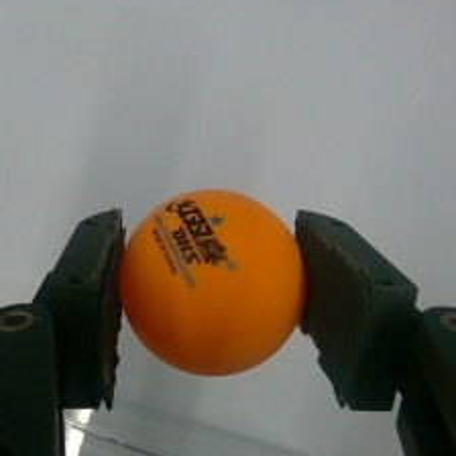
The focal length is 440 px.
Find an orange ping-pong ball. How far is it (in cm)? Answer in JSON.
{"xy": [212, 281], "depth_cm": 7.4}
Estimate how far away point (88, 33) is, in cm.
31.4
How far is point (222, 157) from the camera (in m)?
0.270
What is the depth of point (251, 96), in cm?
27.4
